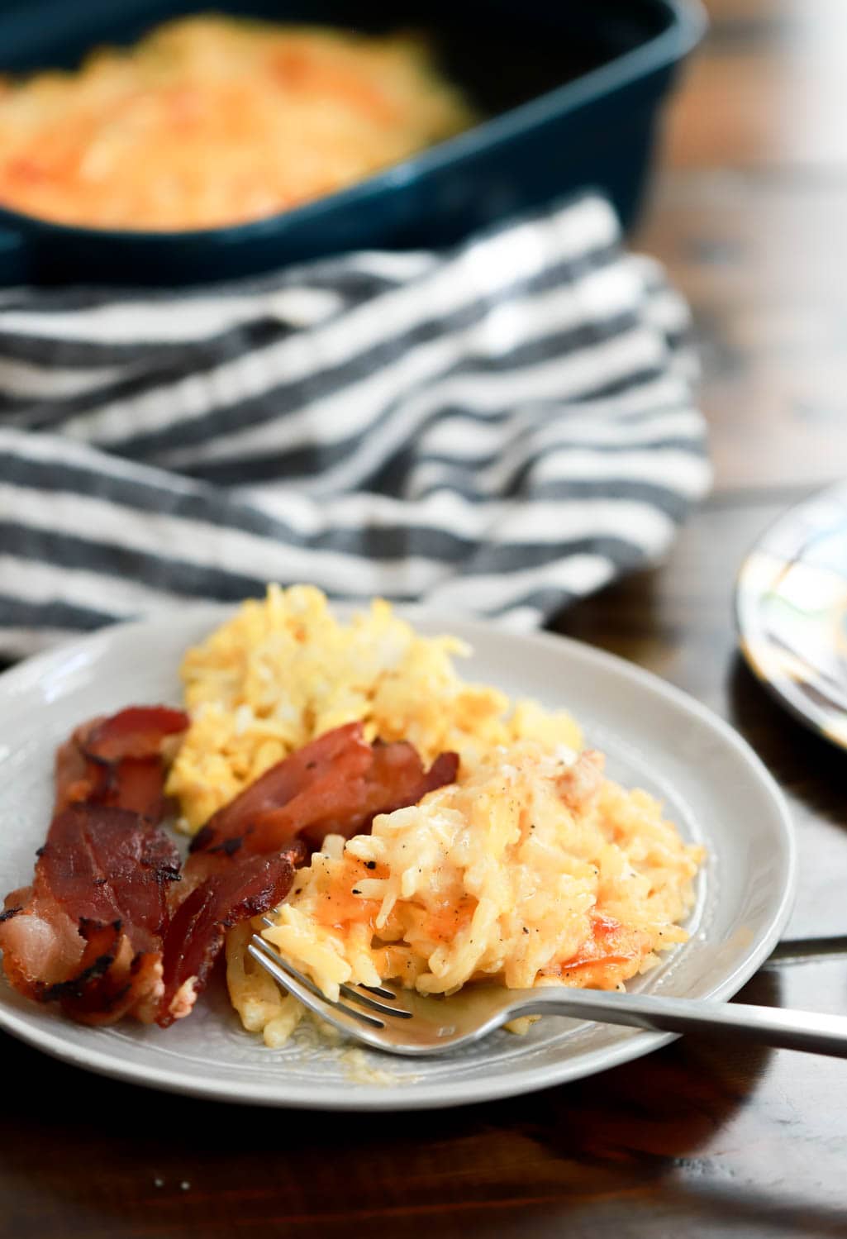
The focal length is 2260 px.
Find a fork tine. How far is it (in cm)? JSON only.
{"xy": [342, 988], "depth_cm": 57.1}
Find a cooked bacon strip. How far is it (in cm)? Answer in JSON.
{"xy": [325, 792], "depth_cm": 62.2}
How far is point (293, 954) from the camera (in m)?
0.569
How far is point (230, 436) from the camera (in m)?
0.821
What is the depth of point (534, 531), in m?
0.798
